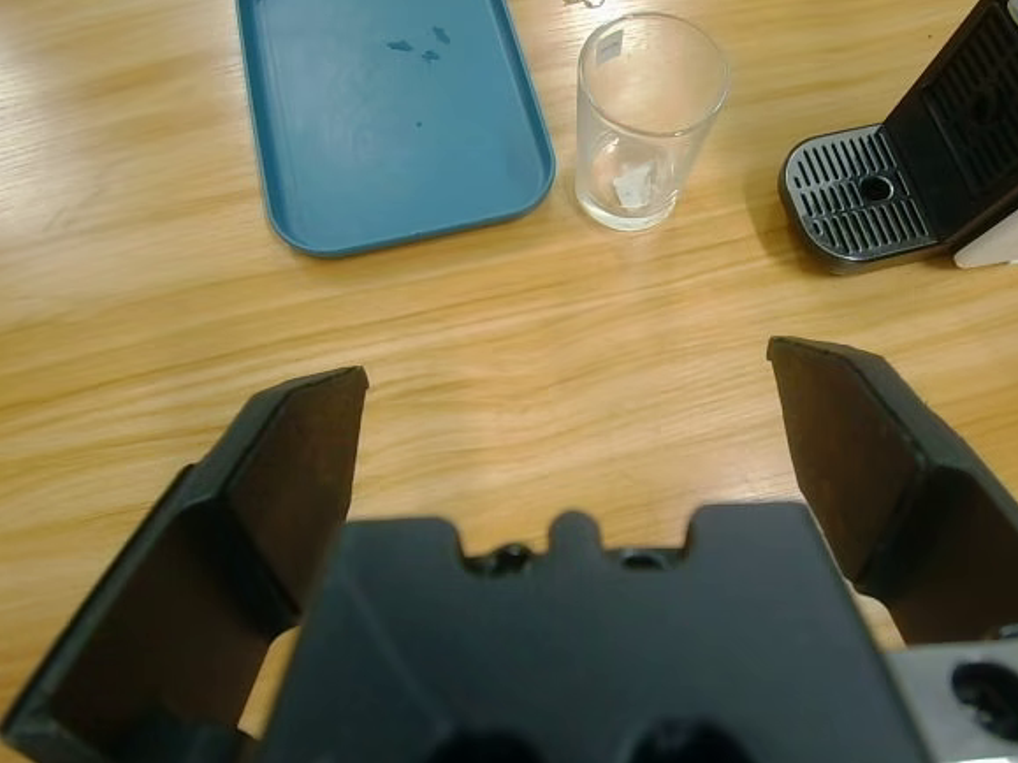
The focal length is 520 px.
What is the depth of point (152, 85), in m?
0.329
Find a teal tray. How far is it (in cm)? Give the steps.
Position in the image: (391, 102)
Edges: (249, 113), (525, 65)
Span in pixels = sqrt((525 - 249)^2 + (113 - 65)^2) = 280 px
Actual span: about 17.2 cm
Depth = focal length * actual span / span in pixels = 520 * 17.2 / 280 = 31.9 cm
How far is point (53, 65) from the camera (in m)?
0.331
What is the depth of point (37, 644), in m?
0.252
